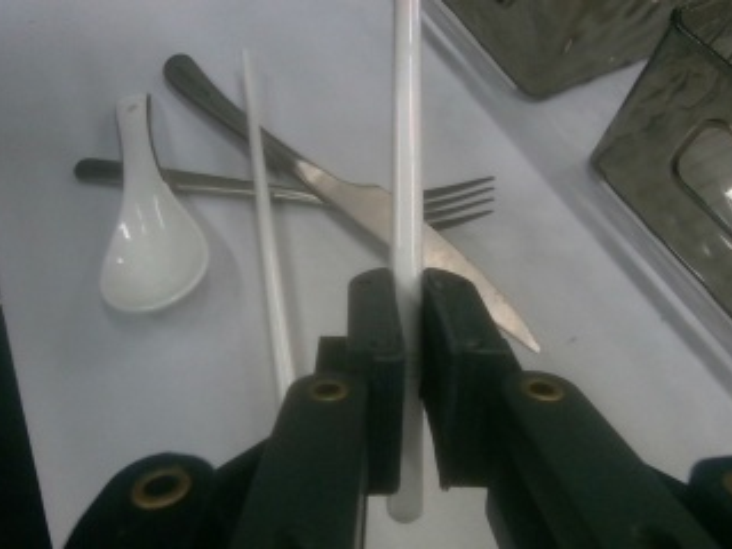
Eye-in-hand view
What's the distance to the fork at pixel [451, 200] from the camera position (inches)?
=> Roughly 8.7 in.
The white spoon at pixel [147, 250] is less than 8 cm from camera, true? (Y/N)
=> N.
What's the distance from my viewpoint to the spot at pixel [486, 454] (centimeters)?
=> Roughly 7.2 cm.
